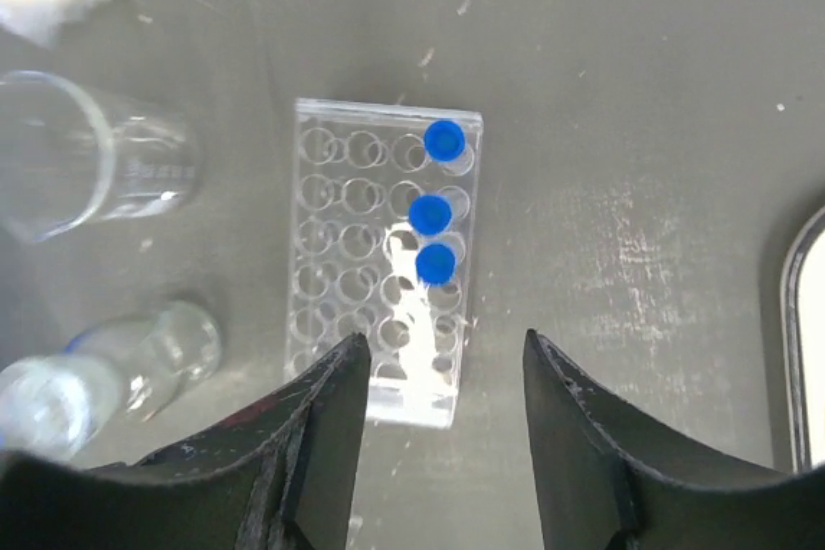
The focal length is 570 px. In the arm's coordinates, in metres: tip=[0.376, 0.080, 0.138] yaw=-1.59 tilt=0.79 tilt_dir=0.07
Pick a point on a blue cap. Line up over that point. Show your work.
Blue cap: pixel (442, 141)
Going straight down, the gripper lands at: (473, 290)
Error right in the picture ≈ -0.004 m
Error up in the picture ≈ 0.057 m
Picture right, in the arm's axes = (cos(yaw), sin(yaw)) = (cos(-1.59), sin(-1.59)) = (-0.019, -1.000)
Picture up, in the arm's axes = (-sin(yaw), cos(yaw)) = (1.000, -0.019)
Move = error right × picture right + error up × picture up = -0.004 × (-0.019, -1.000) + 0.057 × (1.000, -0.019) = (0.057, 0.003) m
New position = tip + move = (0.376, 0.080) + (0.057, 0.003) = (0.433, 0.083) m
Length of the move = √(0.057² + 0.003²) = 0.057 m
Already lined up (within 0.02 m)? 0.057 ≥ 0.02, so no
